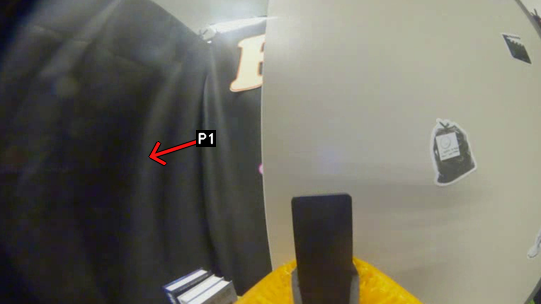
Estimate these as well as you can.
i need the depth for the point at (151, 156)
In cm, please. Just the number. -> 70.7
